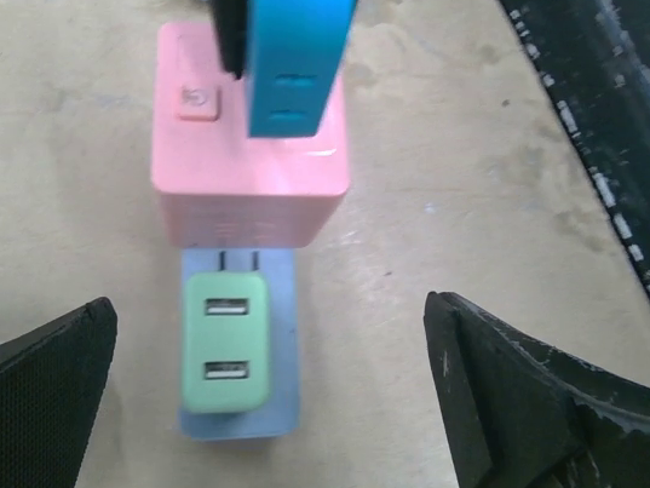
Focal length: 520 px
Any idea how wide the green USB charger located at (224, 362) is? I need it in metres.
About 0.025 m across.
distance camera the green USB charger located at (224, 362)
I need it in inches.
I'd estimate 5.8 in.
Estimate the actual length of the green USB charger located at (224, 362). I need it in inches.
around 1.6 in
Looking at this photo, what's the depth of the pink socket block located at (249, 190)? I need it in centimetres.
Somewhere near 15.1 cm.
